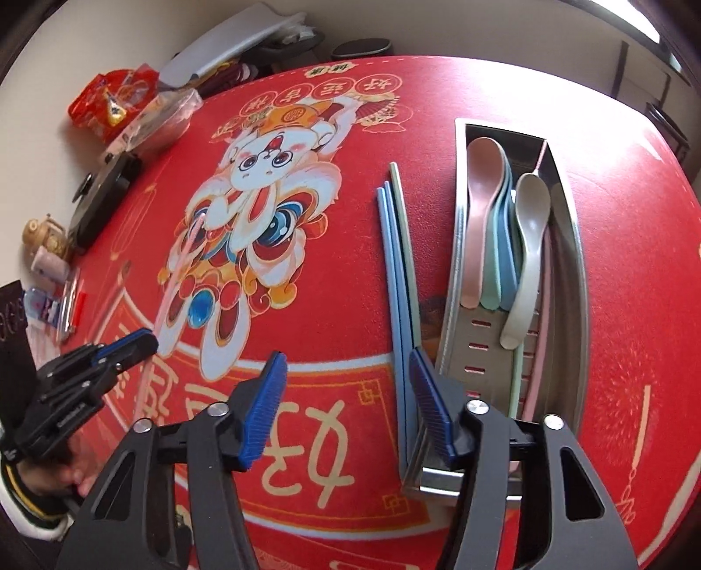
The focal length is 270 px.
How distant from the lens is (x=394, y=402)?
0.164 m

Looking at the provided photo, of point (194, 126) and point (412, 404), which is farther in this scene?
point (194, 126)

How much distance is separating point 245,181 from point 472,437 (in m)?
0.323

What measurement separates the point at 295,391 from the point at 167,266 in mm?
222

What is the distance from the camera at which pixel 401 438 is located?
15.0cm

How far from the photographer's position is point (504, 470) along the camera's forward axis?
0.153ft

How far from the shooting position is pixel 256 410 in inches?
3.06

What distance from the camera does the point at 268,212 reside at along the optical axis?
0.838 ft

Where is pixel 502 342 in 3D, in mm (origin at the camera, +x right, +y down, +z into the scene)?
(101, 33, 152)

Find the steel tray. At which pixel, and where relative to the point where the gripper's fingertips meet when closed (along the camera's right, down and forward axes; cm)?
(574, 245), offset (15.2, -6.7, 0.2)

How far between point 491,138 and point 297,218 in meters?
0.197

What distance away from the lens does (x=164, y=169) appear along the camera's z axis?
0.387 m

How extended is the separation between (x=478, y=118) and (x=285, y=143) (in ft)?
0.783

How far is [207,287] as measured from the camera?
240 millimetres

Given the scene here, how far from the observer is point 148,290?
0.878 feet

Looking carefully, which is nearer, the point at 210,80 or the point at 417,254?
the point at 417,254

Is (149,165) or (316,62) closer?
(149,165)

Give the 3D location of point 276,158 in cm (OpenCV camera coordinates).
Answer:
(-8.3, -16.0, 29.0)
